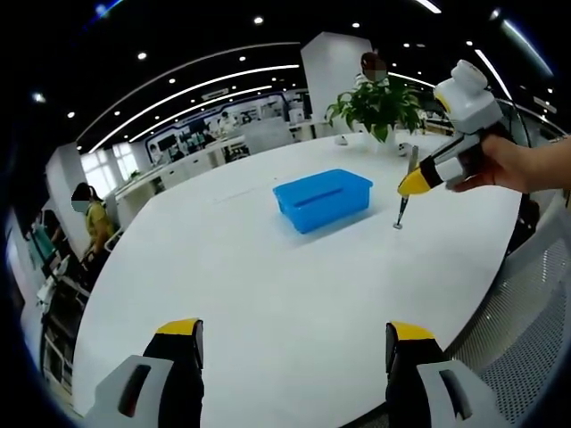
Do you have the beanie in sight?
no
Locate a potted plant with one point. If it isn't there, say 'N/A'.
(380,102)
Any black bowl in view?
no
